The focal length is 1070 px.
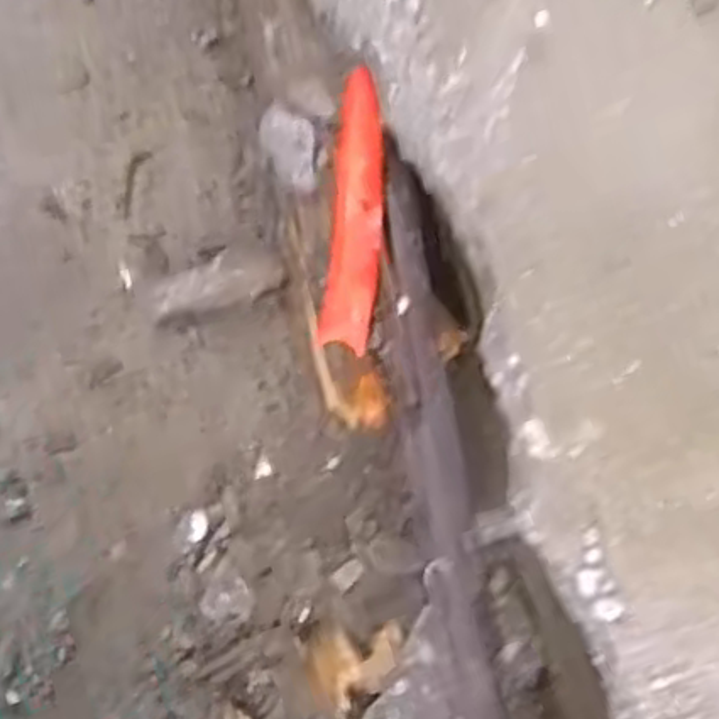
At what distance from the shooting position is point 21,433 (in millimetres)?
545

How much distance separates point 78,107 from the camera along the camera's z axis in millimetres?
608

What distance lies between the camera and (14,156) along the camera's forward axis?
0.591m

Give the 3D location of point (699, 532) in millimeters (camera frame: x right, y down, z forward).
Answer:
(125, 63, 410)

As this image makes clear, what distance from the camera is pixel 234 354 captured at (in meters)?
0.571

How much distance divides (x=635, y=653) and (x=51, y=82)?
438mm

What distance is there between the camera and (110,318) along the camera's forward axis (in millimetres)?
570

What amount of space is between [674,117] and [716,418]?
0.138 m

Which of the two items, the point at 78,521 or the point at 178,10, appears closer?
the point at 78,521

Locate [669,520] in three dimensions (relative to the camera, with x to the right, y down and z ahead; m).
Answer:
(0.114, 0.059, 0.410)

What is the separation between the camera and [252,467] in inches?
21.66

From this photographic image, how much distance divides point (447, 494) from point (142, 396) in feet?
0.618

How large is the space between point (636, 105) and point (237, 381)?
24.3 cm

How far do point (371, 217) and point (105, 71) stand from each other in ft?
0.804

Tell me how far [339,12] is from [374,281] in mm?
127

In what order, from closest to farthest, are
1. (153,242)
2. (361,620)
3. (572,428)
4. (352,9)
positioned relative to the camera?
1. (572,428)
2. (352,9)
3. (361,620)
4. (153,242)

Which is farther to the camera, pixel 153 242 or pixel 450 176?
pixel 153 242

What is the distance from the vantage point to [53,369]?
0.558m

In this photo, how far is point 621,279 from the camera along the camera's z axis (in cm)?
44.5

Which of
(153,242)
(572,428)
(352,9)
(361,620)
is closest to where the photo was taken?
(572,428)

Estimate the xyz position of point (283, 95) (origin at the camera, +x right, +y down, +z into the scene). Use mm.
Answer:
(-34, -119, 475)

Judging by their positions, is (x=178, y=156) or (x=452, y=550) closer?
(x=452, y=550)

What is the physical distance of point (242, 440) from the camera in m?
0.555
